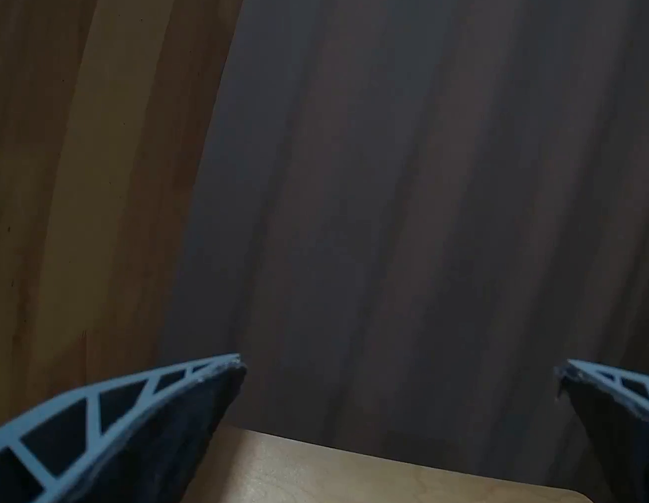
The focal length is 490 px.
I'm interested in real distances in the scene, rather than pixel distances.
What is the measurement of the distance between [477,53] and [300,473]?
77.8 cm

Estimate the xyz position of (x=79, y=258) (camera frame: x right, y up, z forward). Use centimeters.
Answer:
(-11.7, -0.4, 23.6)

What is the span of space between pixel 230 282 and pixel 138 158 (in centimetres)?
69.7

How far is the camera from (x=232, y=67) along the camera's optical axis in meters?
0.89

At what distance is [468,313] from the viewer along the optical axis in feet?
3.06

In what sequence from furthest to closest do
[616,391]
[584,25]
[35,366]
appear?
[584,25], [35,366], [616,391]

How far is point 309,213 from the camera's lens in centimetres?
92.7

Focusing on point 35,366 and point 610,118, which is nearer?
point 35,366

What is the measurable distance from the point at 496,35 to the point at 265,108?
455 millimetres

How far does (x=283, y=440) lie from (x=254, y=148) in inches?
24.32

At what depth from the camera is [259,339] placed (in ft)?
3.20

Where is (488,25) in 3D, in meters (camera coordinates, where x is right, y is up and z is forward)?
(0.298, 0.424, 0.838)

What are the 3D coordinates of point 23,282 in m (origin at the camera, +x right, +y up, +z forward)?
(-0.116, -0.012, 0.189)

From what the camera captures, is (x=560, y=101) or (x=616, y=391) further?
(x=560, y=101)

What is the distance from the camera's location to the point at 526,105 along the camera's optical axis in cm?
85.7

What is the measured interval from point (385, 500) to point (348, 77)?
72.6cm

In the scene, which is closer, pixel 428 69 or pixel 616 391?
pixel 616 391

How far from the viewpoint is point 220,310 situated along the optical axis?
0.97m

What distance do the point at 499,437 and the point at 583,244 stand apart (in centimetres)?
44.0

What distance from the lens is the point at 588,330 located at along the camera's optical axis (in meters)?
0.91

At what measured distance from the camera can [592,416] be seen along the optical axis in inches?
3.35

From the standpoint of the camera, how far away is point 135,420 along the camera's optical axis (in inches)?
3.16

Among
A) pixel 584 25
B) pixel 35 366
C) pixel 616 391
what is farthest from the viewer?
pixel 584 25
